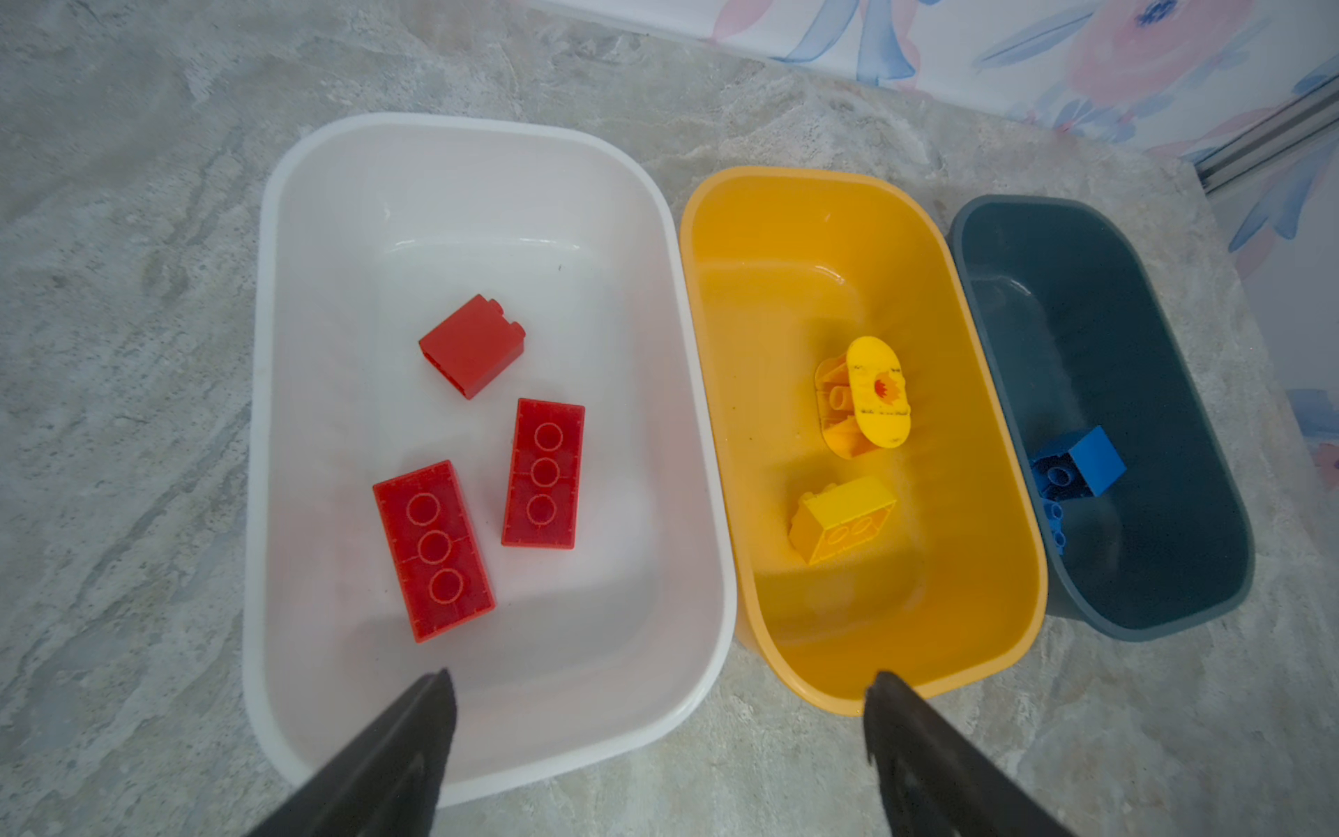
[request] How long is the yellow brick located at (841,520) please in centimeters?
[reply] 5.8
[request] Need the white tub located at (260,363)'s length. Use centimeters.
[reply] 24.7
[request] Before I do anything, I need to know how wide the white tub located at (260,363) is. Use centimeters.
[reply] 16.4
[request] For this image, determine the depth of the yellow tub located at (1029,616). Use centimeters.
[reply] 22.1
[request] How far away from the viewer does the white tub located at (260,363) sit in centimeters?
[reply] 16.1
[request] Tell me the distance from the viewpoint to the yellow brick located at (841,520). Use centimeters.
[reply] 23.6
